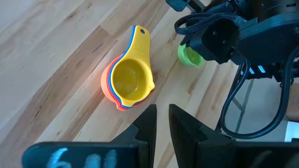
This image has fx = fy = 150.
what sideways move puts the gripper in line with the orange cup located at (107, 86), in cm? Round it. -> left: 8 cm
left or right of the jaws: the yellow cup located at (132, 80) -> left
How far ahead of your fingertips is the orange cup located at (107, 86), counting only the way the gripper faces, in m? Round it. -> approx. 0.12 m
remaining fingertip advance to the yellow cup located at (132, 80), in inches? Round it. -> approx. 7 in
